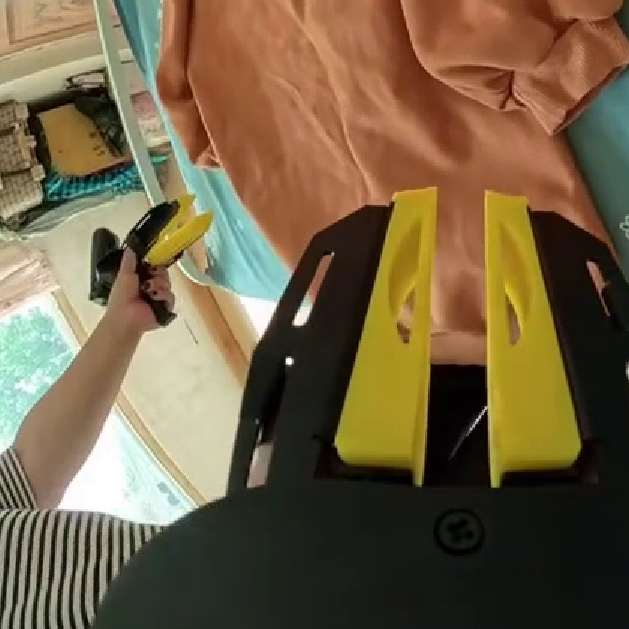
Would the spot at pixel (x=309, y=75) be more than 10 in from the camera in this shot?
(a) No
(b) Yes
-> b
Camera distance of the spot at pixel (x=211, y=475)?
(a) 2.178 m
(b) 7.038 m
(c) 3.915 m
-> c
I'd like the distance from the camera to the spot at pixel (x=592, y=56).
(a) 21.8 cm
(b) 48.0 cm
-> a
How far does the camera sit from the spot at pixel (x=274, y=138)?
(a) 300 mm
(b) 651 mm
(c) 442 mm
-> b
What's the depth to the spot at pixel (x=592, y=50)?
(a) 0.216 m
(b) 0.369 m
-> a
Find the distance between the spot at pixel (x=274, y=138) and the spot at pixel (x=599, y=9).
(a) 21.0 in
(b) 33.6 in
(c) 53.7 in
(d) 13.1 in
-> a
